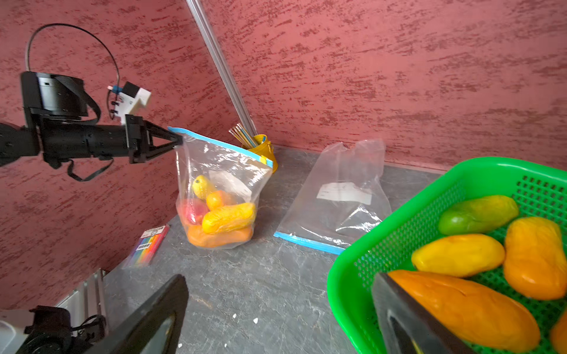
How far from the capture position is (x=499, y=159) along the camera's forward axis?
328 mm

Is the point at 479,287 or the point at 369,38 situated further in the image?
the point at 369,38

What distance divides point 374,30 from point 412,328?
19.41 inches

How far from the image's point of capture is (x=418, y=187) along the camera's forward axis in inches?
18.27

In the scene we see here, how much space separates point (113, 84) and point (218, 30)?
380 millimetres

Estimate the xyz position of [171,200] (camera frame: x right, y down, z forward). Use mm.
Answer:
(-421, 98, 774)

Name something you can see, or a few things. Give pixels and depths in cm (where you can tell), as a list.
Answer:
- clear zip-top bag (220,190)
- orange mango (460,306): 23.5 cm

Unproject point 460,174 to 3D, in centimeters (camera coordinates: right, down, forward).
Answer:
(31.2, 0.2, 34.2)

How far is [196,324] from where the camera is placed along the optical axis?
40.3 centimetres

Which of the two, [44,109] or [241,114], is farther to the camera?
[241,114]

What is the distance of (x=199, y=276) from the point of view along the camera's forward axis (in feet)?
1.61

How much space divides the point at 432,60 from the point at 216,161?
470mm

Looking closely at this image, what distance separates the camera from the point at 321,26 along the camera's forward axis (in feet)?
1.55

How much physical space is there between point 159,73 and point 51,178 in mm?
414

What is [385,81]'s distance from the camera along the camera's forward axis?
1.488ft

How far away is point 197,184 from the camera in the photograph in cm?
44.7

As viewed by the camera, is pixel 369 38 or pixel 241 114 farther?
pixel 241 114

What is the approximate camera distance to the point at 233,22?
0.65 metres
